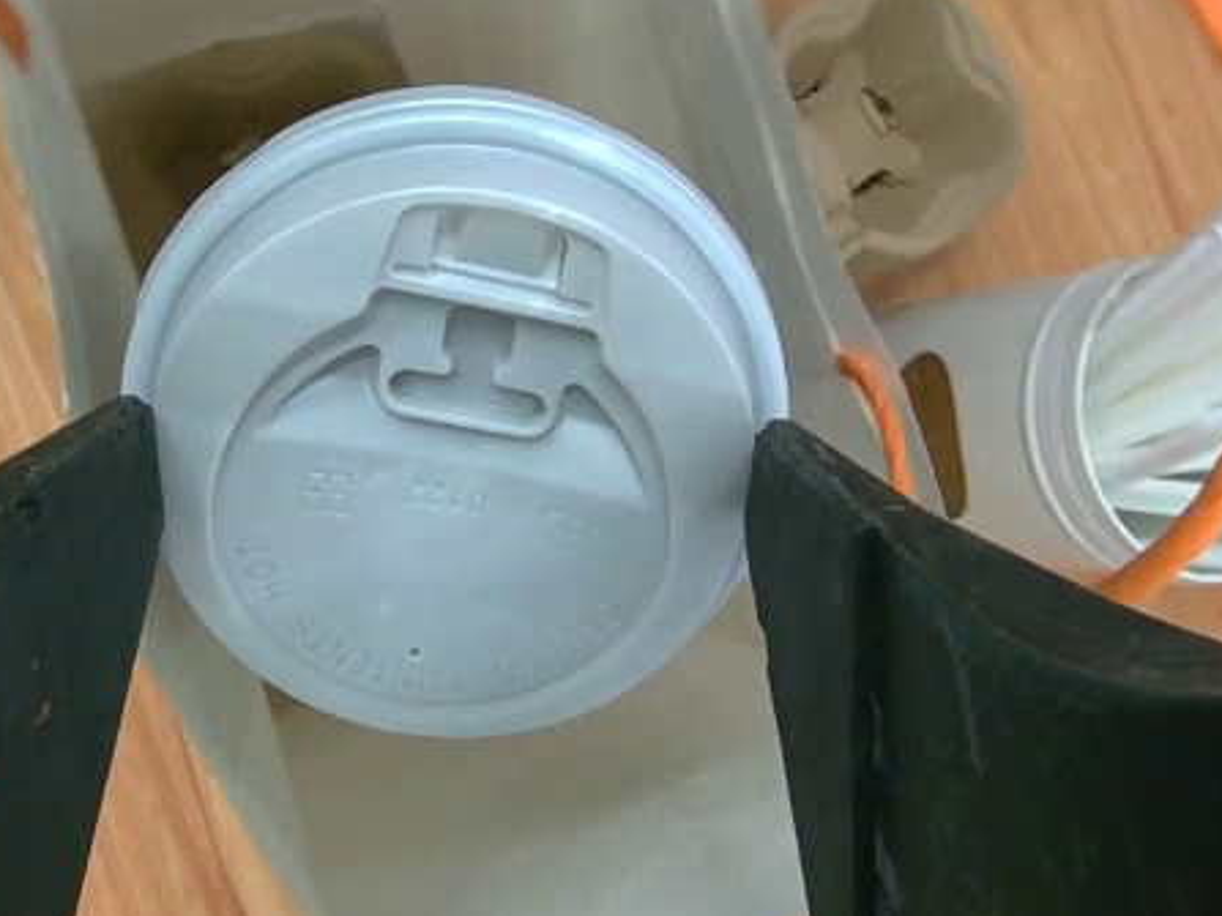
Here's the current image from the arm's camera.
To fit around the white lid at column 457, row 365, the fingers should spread 0.077 m.
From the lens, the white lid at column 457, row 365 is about 0.141 m away.
